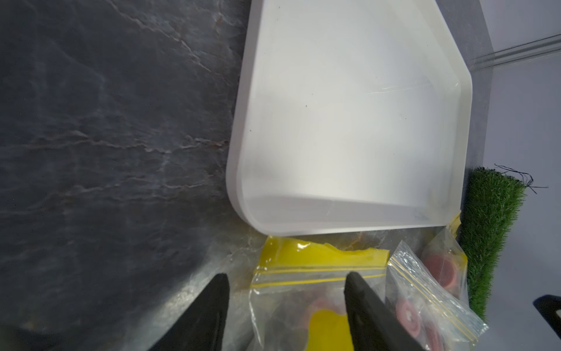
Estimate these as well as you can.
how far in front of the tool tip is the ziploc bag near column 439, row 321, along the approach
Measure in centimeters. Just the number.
6.8
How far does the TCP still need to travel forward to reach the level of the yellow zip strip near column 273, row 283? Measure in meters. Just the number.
0.019
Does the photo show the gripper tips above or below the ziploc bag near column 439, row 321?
Above.
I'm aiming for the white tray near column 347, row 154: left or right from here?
right
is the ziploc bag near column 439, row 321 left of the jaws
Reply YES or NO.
NO.
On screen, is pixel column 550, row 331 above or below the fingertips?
Below.
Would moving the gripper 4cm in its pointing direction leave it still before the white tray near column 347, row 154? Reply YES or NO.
YES.
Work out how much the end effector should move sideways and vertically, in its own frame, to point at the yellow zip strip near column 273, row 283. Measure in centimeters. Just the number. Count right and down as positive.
[-0.6, 2.6]
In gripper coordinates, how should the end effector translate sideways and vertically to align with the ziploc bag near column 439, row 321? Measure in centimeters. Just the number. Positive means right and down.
[18.0, 15.7]
